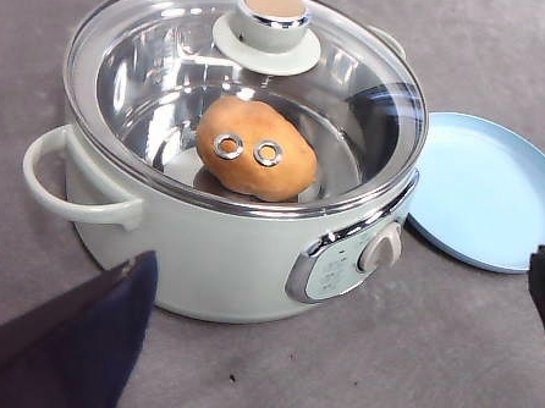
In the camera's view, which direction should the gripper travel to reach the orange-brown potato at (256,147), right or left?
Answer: Left.
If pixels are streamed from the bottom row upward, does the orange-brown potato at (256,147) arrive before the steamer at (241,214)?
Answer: No.
